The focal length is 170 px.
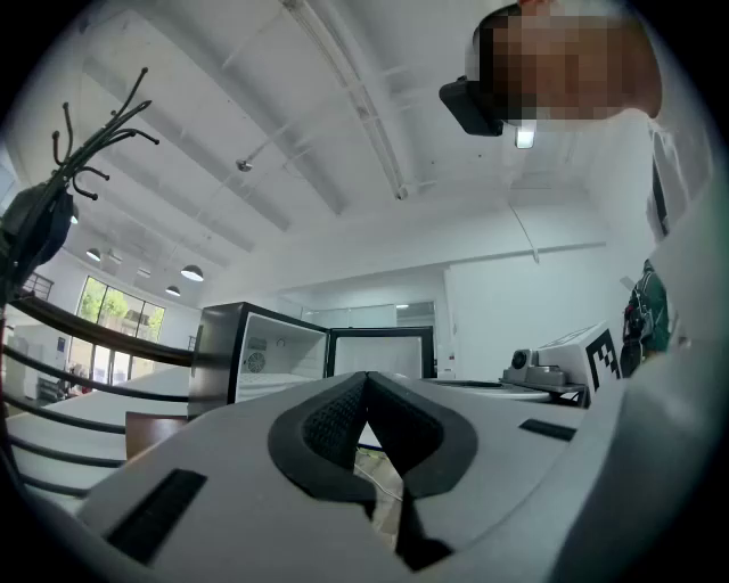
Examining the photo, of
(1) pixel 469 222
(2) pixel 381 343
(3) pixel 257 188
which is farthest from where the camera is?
(3) pixel 257 188

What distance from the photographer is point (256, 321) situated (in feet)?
1.898

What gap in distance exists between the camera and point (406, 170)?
2492 mm

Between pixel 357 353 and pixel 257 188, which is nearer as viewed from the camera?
pixel 357 353

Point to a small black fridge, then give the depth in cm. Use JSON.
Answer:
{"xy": [263, 355], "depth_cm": 74.2}

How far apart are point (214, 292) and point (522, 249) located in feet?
26.498

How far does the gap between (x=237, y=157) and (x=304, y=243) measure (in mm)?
2183

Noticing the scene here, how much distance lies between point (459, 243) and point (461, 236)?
0.126 m

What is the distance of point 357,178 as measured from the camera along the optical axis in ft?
9.145

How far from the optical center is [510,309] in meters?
1.743

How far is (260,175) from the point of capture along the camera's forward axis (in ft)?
8.511

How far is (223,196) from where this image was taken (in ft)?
9.185

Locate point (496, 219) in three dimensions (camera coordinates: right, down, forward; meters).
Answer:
(1.956, -1.065, 2.111)

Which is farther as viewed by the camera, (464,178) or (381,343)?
(464,178)

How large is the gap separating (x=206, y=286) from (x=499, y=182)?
9.065 meters

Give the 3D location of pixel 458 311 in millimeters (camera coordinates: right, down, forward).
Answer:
(1198, 273, 2051)

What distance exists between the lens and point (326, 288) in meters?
3.482

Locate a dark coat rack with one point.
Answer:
(80, 150)

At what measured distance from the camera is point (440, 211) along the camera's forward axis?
2.589m

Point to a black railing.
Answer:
(105, 333)
